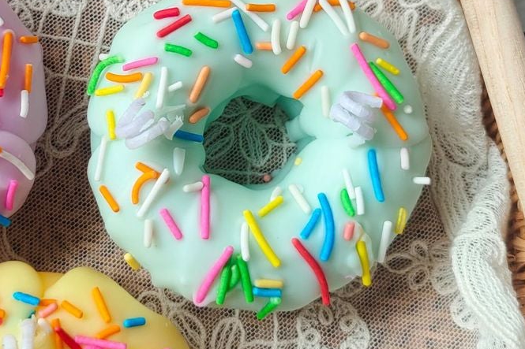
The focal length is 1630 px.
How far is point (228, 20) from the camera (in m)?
0.369
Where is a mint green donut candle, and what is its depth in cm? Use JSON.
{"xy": [324, 129], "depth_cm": 37.0}
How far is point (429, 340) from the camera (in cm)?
37.9
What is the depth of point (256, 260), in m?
0.361
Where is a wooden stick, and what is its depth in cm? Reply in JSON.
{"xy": [507, 61], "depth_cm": 35.6}
